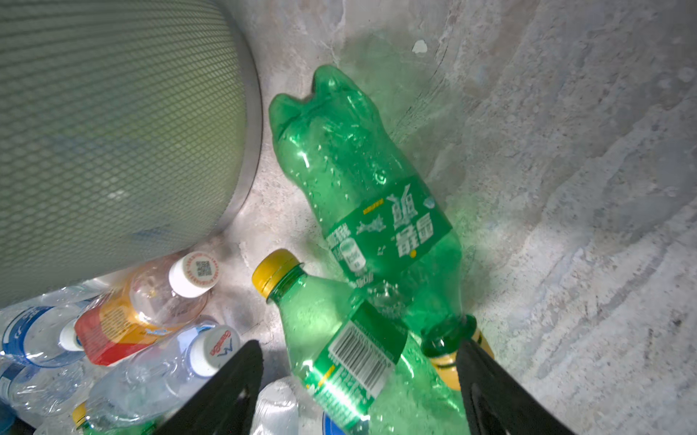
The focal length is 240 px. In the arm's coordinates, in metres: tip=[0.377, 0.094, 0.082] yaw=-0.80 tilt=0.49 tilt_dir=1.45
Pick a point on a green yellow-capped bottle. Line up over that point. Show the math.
Green yellow-capped bottle: at (340, 339)
Spot straight below the gripper: (377, 312)
Error right in the image ~ -0.017 m
Error up in the image ~ -0.012 m
Image right, in the arm's axes = (cos(yaw), sin(yaw)) = (cos(-0.80), sin(-0.80)) = (0.697, -0.717)
Image up, in the arm's axes = (-sin(yaw), cos(yaw)) = (0.717, 0.697)
Move = error right * image right + error up * image up = -0.017 * (0.697, -0.717) + (-0.012) * (0.717, 0.697) = (-0.020, 0.004) m
Goal = tip + move = (0.377, 0.094) + (-0.020, 0.004) = (0.357, 0.098) m
Distance to move = sqrt((-0.020)**2 + 0.004**2) = 0.02040 m
Lined up already (within 0.02 m)? 0.02040 >= 0.02, so no
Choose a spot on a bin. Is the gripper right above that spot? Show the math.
Bin: at (113, 113)
Spot straight below the gripper: (377, 312)
Error right in the image ~ -0.097 m
Error up in the image ~ 0.088 m
Image right, in the arm's axes = (cos(yaw), sin(yaw)) = (cos(-0.80), sin(-0.80)) = (0.697, -0.717)
Image up, in the arm's axes = (-sin(yaw), cos(yaw)) = (0.717, 0.697)
Move = error right * image right + error up * image up = -0.097 * (0.697, -0.717) + 0.088 * (0.717, 0.697) = (-0.005, 0.131) m
Goal = tip + move = (0.377, 0.094) + (-0.005, 0.131) = (0.372, 0.225) m
Distance to move = sqrt((-0.005)**2 + 0.131**2) = 0.131 m
Lined up (within 0.02 m)? 0.131 >= 0.02, so no
